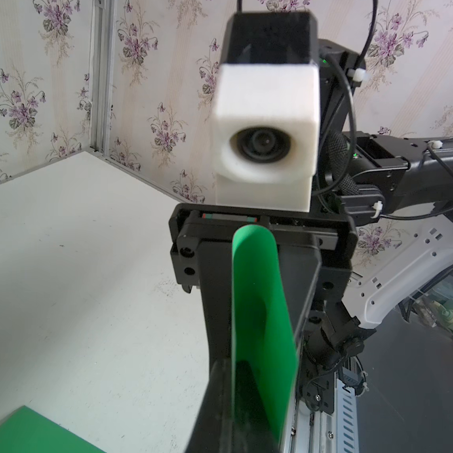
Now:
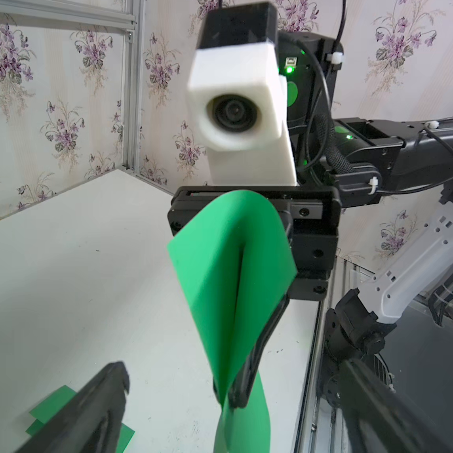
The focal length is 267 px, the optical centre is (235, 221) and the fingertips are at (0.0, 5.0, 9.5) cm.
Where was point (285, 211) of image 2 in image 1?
[311, 251]
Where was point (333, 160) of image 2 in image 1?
[342, 182]
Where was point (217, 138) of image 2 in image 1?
[239, 168]
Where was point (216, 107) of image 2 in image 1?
[242, 136]
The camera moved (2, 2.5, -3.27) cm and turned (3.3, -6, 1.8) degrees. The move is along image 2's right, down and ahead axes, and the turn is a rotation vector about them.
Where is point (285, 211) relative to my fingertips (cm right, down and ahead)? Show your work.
Same point in image 1: (311, 251)
Lens distortion: small
Without the rotation = (311, 251) rotated by (-3.3, 6, -1.8) degrees = (344, 265)
Disparity in x = 344 − 285 = 59 px
Pixels from centre = 344 − 235 = 109 px
Depth = (focal length × move right − pixels from centre × move ahead) / disparity = (267 × 2 − 109 × (-3.27)) / 59 = (534 − (-356.43)) / 59 = 890.43 / 59 = 15.1 cm
Right of the camera = (x − centre x) × depth / focal length = (285 − 235) × 15.1 / 267 = 2.8 cm
Down from the camera = (y − centre y) × depth / focal length = (211 − 221) × 15.1 / 267 = -0.6 cm
Offset = (right, down, depth) − fingertips = (2.8, -0.6, 15.1) − (0.0, 5.0, 9.5) = (2.8, -5.6, 5.6) cm
Between the fingers? no
